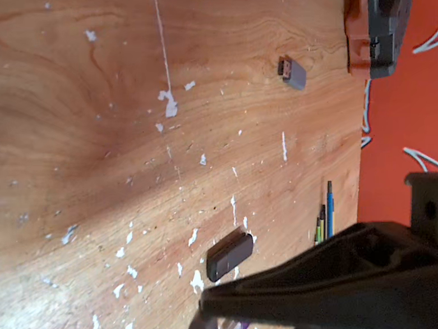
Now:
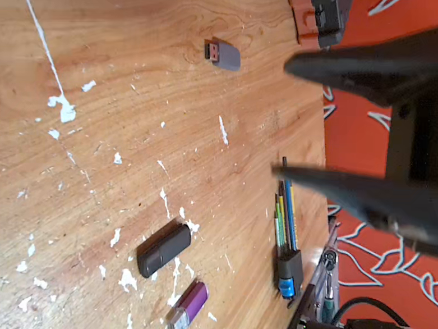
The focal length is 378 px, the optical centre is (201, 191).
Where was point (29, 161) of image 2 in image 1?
[138, 150]
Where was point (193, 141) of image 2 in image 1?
[261, 153]
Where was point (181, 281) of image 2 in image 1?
hidden
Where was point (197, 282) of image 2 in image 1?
hidden
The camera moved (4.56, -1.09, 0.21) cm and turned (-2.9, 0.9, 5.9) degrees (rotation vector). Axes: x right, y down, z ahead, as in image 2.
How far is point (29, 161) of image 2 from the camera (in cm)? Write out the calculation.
Same point in image 1: (138, 150)
Lens distortion: small
With the camera's turn undone = (138, 150) rotated by (2.9, -0.9, -5.9) degrees = (127, 137)
Parallax in x = 127 - 29 = 98 px
Pixels from centre = 127 - 201 = -74 px
Depth = (focal length * move right - pixels from centre * move ahead) / parallax = (378 * 4.56 - (-74) * 0.21) / 98 = (1723.68 - (-15.54)) / 98 = 1739.22 / 98 = 17.7 cm
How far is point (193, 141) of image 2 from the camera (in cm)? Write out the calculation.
Same point in image 1: (261, 153)
Lens distortion: small
With the camera's turn undone = (261, 153) rotated by (2.9, -0.9, -5.9) degrees = (250, 128)
Parallax in x = 250 - 193 = 57 px
Pixels from centre = 250 - 201 = 49 px
Depth = (focal length * move right - pixels from centre * move ahead) / parallax = (378 * 4.56 - 49 * 0.21) / 57 = (1723.68 - 10.29) / 57 = 1713.39 / 57 = 30.1 cm
